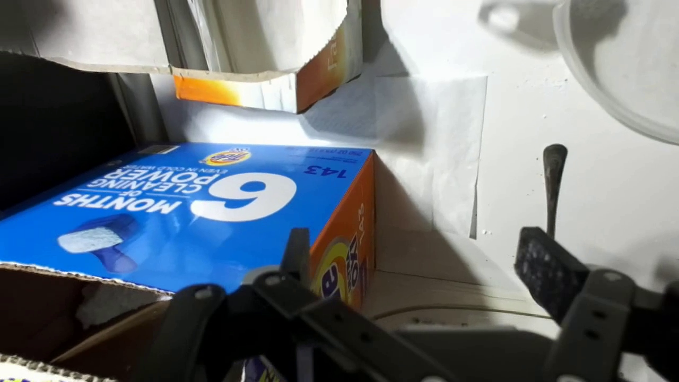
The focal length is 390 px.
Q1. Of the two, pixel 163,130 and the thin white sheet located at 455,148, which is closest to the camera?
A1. The thin white sheet located at 455,148

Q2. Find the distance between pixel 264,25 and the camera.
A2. 324 mm

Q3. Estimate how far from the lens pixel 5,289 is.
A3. 339 mm

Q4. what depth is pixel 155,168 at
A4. 385 mm

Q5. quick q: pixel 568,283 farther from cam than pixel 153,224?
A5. No

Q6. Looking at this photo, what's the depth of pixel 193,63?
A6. 304 mm

